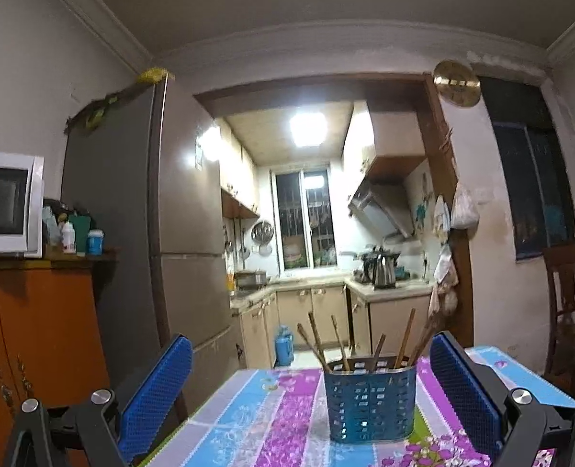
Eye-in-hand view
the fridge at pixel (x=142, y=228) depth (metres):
0.94
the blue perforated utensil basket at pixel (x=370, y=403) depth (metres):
0.40
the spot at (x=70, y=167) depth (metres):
1.06
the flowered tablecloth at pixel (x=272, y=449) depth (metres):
0.41
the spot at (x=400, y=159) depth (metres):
1.90
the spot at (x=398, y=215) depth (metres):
2.41
